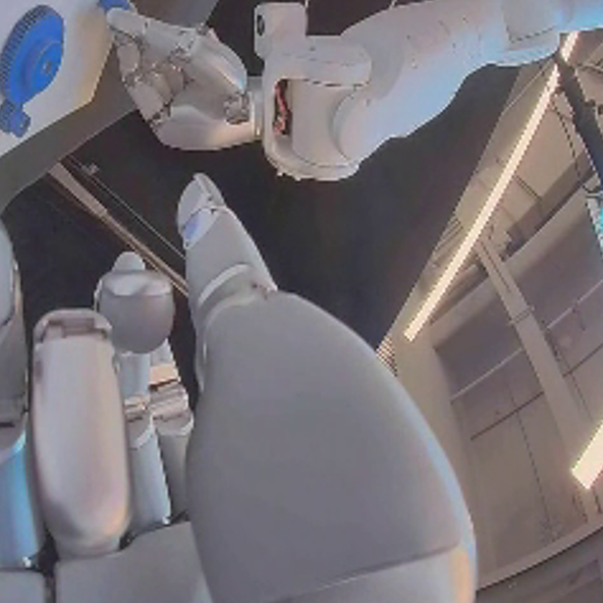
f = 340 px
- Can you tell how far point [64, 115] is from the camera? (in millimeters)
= 285
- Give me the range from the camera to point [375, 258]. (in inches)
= 52.0
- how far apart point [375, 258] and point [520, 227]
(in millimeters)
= 2714
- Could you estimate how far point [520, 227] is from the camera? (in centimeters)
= 314.9
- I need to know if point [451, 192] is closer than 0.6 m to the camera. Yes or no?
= no
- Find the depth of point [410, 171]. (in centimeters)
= 126.4
